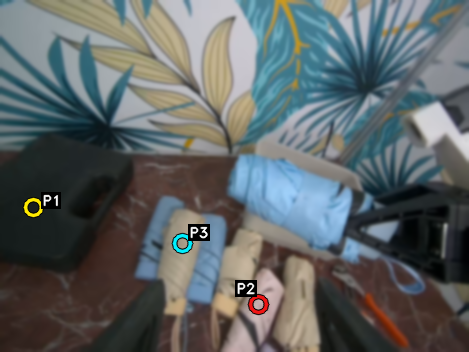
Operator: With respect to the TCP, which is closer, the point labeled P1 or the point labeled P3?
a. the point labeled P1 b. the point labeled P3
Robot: b. the point labeled P3
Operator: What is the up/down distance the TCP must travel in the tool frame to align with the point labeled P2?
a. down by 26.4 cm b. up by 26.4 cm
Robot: a. down by 26.4 cm
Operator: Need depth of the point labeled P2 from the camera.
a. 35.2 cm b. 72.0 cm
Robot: a. 35.2 cm
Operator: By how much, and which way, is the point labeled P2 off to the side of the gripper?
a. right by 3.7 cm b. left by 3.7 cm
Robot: a. right by 3.7 cm
